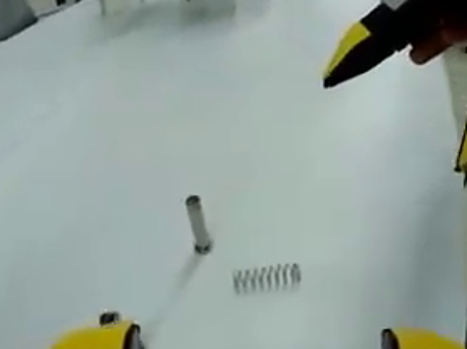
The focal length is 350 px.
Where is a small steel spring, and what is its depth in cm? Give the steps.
Position in the image: (273, 278)
Endpoints: (232, 281), (299, 275)
Span in the image = √((299 - 232)² + (281 - 275)²) = 67 px
Real span ≈ 5.3 cm
Depth = focal length × real span / span in the image = 350 × 5.3 / 67 = 27.7 cm
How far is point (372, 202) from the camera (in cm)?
32.7
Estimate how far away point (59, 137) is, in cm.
42.2
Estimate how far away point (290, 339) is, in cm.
23.1
